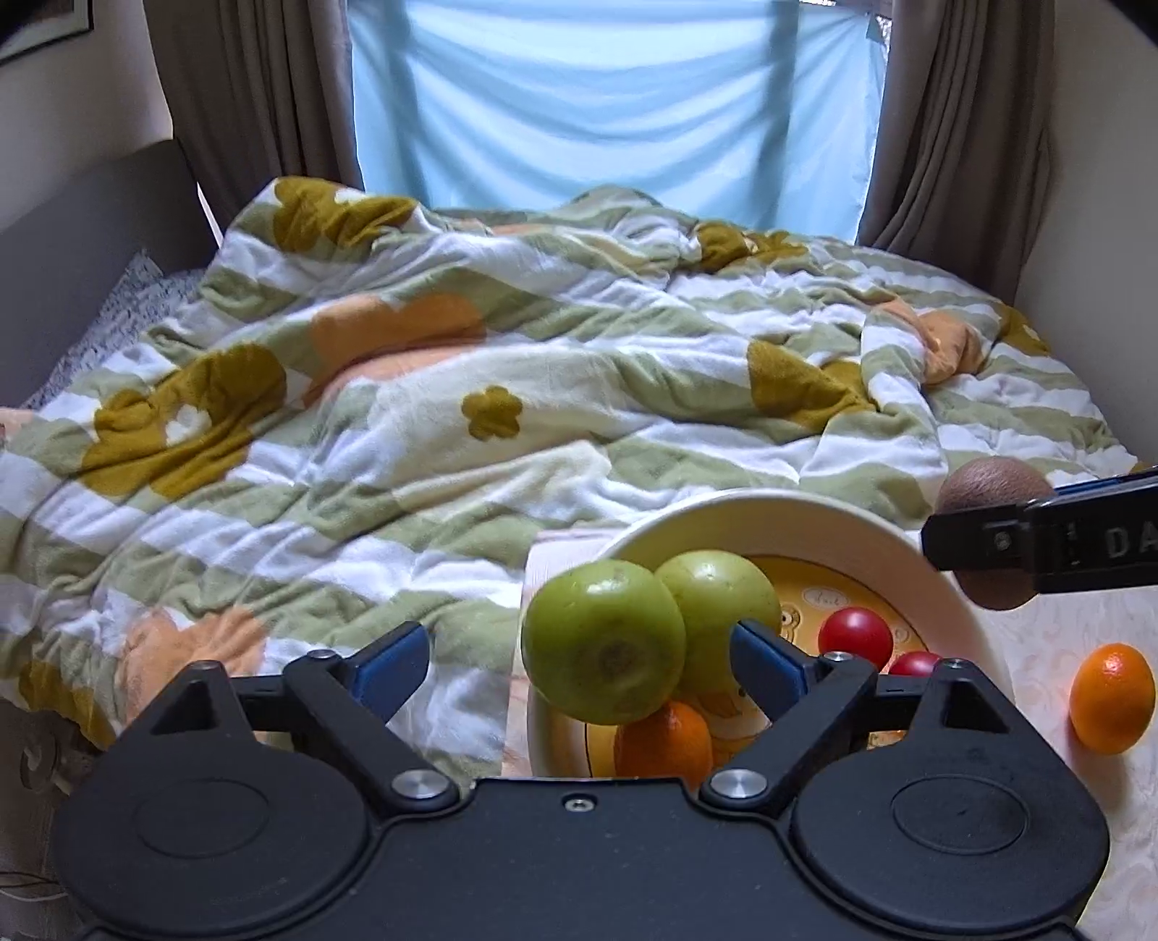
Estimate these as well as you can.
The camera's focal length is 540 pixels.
> the pale fruit seen at (605,645), width
Round it.
0.05 metres
